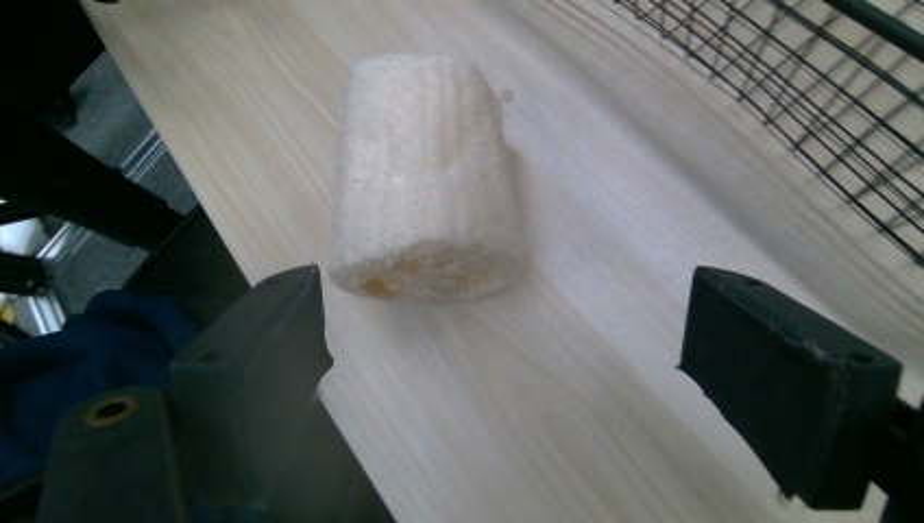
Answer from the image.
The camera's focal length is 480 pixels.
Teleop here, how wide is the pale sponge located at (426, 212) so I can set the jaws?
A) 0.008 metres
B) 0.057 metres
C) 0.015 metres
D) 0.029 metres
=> B
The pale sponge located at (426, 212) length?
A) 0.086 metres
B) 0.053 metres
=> A
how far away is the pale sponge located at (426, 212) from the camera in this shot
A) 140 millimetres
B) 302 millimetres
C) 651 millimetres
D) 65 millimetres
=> A
